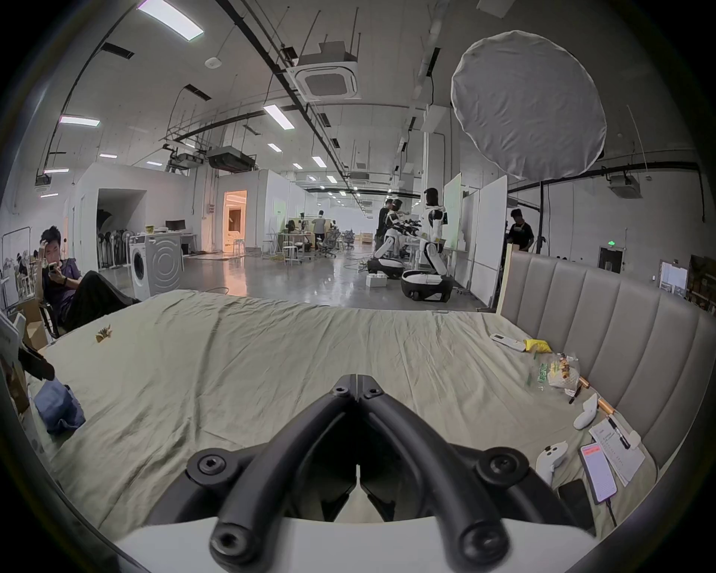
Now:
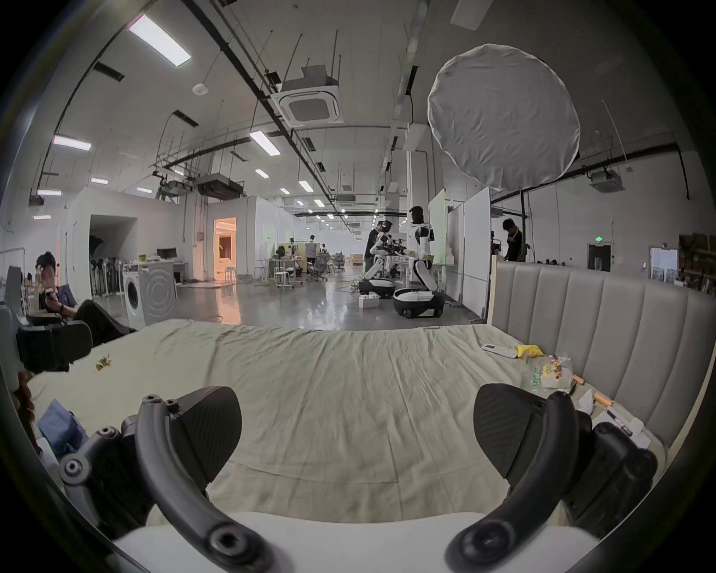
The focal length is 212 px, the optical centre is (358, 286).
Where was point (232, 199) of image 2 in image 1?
[243, 172]
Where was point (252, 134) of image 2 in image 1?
[266, 108]
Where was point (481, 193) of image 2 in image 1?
[498, 181]
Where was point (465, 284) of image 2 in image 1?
[475, 271]
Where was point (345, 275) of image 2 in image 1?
[354, 252]
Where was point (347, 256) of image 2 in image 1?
[357, 234]
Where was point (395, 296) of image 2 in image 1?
[403, 277]
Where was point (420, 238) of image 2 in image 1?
[433, 221]
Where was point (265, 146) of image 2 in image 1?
[279, 119]
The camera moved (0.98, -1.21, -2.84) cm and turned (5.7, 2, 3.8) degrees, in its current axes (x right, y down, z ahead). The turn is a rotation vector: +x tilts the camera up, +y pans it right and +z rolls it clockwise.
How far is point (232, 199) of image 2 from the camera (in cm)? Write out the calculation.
Match in image 1: (243, 172)
Lens distortion: too large to triangulate
Estimated depth: about 638.0 cm
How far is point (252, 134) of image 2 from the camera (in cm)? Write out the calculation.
Match in image 1: (266, 108)
Lens distortion: too large to triangulate
Estimated depth: about 328.5 cm
